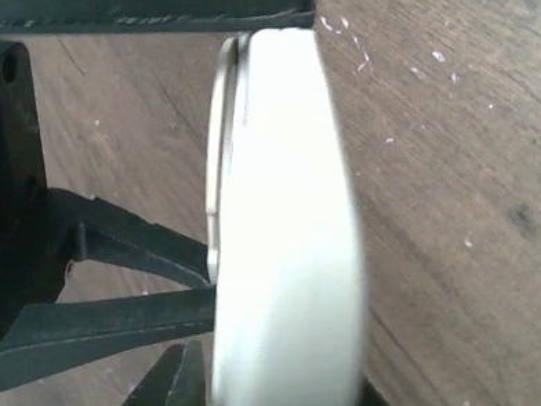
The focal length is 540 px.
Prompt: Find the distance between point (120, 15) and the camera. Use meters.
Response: 0.085

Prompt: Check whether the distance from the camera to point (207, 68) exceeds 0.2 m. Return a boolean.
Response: true

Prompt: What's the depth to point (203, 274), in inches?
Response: 5.8

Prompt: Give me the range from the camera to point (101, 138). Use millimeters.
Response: 457

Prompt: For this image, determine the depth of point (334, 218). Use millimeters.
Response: 62

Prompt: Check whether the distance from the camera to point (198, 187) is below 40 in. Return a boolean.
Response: true

